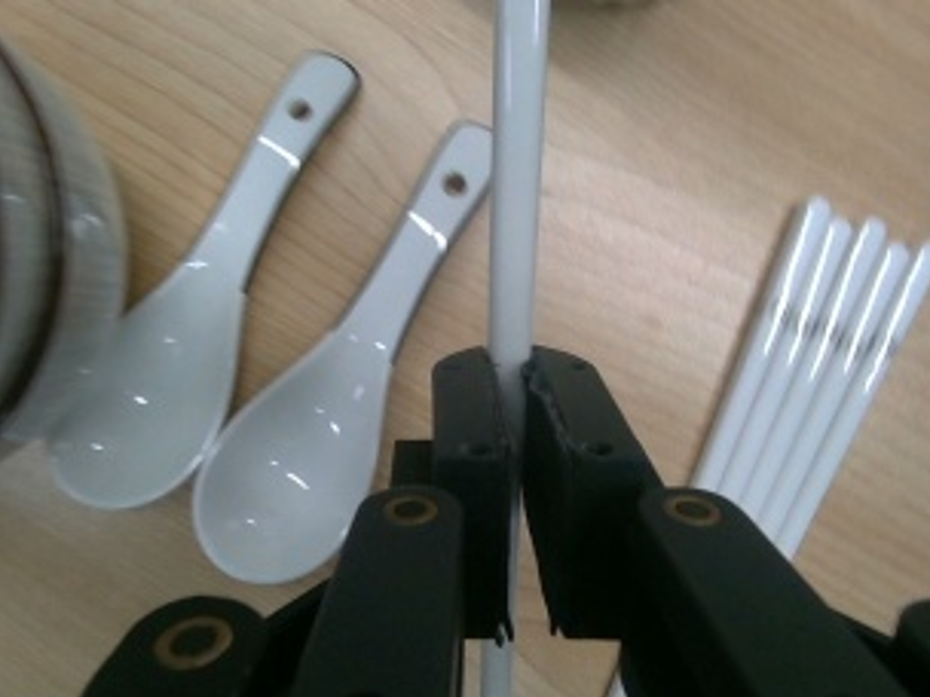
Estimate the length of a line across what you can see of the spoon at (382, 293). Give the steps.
Actual size ~ 13.4 cm
Edge pixels: (233, 576), (470, 127)
Size in pixels = sqrt((470 - 233)**2 + (576 - 127)**2) = 508 px
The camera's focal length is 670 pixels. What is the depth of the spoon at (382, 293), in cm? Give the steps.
Distance = focal length * actual size / size in pixels = 670 * 13.4 / 508 = 17.7 cm
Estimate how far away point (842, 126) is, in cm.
18.6
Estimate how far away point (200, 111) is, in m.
0.19
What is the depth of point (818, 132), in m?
0.19
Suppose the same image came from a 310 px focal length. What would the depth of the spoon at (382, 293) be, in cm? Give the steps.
Distance = focal length * actual size / size in pixels = 310 * 13.4 / 508 = 8.2 cm
